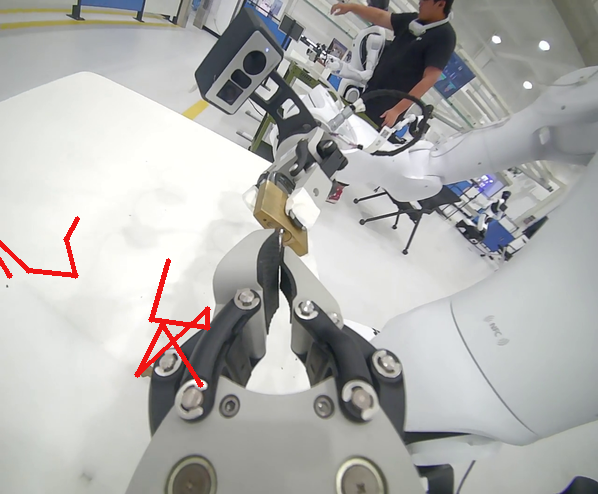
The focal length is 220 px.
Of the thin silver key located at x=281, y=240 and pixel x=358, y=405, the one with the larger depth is the thin silver key located at x=281, y=240.
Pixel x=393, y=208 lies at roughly 330 centimetres from the camera.
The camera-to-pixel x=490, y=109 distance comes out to 400 centimetres.
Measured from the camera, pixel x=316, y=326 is 8 centimetres away.
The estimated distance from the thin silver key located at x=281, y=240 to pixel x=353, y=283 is 165 centimetres.
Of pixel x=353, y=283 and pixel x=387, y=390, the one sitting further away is pixel x=353, y=283.
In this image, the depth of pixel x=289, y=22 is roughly 356 centimetres.
